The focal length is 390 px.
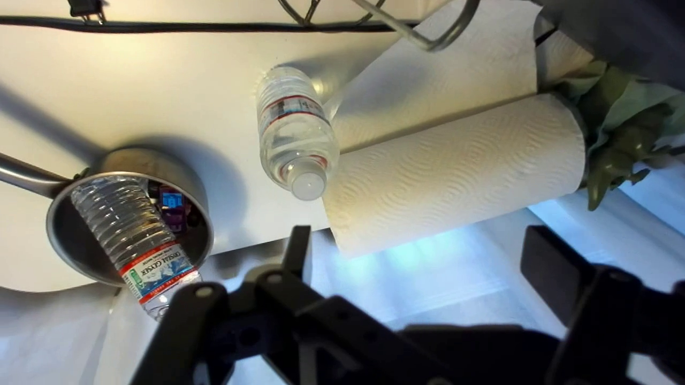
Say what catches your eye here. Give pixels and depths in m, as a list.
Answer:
- paper towel roll (461, 171): 0.422 m

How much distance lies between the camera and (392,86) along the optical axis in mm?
454

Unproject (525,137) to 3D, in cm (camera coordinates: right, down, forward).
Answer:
(19.1, -6.1, 41.7)

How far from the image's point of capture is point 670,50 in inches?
11.17

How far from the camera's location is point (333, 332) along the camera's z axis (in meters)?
0.086

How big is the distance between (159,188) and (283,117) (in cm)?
19.7

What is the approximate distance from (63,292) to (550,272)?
613 millimetres

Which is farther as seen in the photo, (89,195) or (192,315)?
(89,195)

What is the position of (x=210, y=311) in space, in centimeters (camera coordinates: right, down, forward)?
(-3.4, 2.9, 9.9)

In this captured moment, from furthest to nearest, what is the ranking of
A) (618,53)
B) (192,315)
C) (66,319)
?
(66,319) → (618,53) → (192,315)

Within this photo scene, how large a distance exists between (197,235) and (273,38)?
242 mm

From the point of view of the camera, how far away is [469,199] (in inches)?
16.99

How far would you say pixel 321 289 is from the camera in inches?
20.00

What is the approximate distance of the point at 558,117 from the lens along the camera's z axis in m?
0.417

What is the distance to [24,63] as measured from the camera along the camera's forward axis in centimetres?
36.9

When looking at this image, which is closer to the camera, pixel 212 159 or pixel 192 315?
pixel 192 315

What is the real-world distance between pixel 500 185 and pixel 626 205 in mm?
223

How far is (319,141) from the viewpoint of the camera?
0.294m
